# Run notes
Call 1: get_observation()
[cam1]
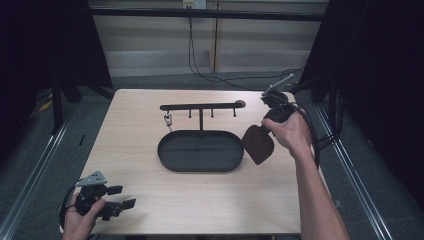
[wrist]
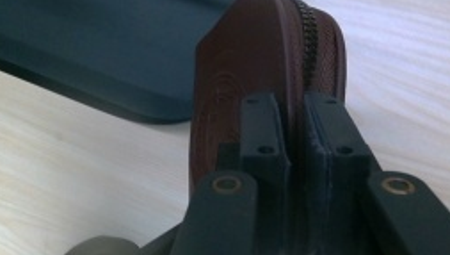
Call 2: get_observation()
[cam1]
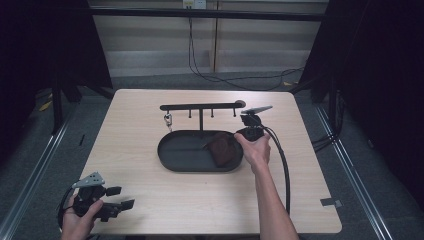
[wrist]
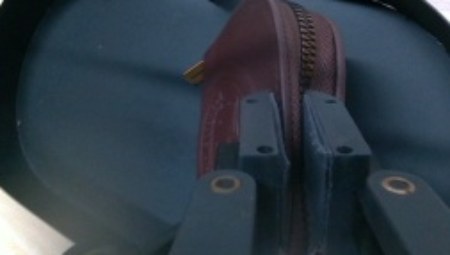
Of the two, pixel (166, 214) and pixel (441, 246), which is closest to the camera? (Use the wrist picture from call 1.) pixel (441, 246)
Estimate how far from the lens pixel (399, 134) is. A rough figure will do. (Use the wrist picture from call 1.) about 25cm
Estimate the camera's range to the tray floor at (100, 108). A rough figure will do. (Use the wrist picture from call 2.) about 24cm
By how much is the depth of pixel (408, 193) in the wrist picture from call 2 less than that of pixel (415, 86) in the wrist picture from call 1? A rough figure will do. 18cm
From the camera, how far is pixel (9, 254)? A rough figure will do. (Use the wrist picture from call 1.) about 32cm
